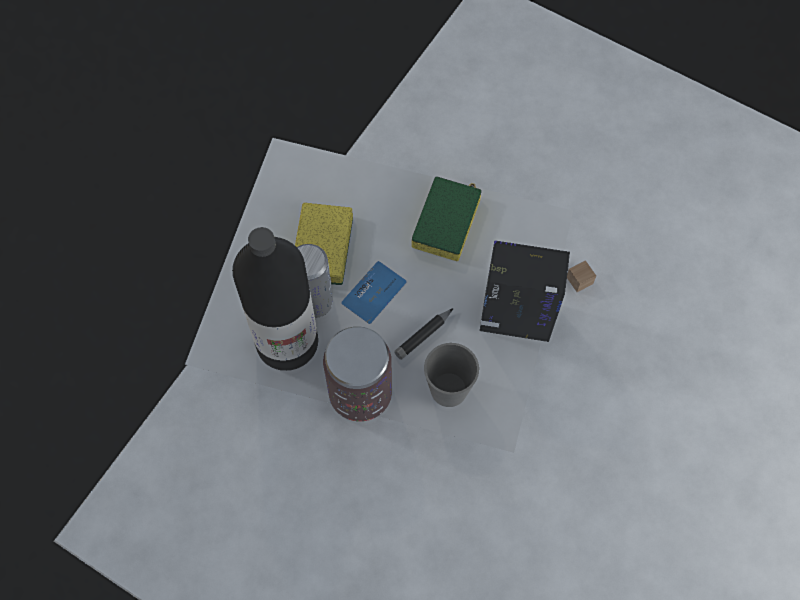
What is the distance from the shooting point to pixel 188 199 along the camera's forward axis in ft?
7.707

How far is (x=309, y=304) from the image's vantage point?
1.377 meters

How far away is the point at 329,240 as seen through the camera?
1.548 metres

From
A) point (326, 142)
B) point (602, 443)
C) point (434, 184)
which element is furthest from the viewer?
point (326, 142)

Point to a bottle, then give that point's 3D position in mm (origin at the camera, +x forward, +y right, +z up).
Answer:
[276, 300], at (1286, -147, -1)

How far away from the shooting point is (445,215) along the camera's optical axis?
1.565m

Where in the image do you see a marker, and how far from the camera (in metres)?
[422, 334], 1.503 metres

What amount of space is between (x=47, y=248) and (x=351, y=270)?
3.302ft

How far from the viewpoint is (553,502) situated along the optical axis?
1.422 metres

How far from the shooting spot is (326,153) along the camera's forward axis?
5.386ft

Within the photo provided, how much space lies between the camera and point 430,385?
55.32 inches

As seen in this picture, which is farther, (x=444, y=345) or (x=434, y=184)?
(x=434, y=184)

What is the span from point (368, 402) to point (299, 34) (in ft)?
4.517

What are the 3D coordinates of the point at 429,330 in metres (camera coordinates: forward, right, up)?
(1.506, 0.041, -0.042)

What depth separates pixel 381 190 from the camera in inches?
63.59

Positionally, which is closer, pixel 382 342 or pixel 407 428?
pixel 382 342

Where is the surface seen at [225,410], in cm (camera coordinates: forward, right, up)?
(147.4, -23.8, -15.1)

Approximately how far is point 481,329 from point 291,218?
329 millimetres

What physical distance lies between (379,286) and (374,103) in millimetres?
998
